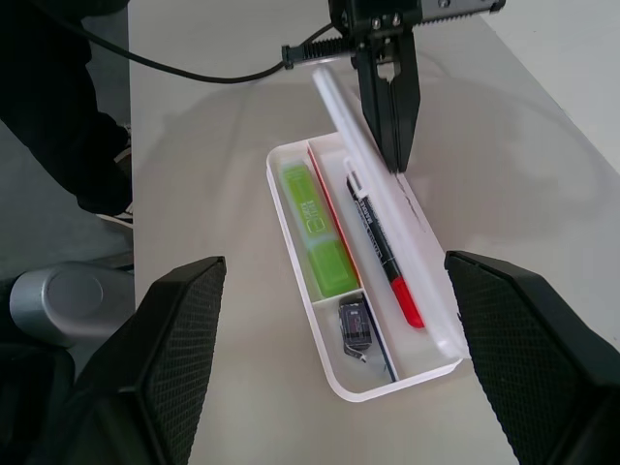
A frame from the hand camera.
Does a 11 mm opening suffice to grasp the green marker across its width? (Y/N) N
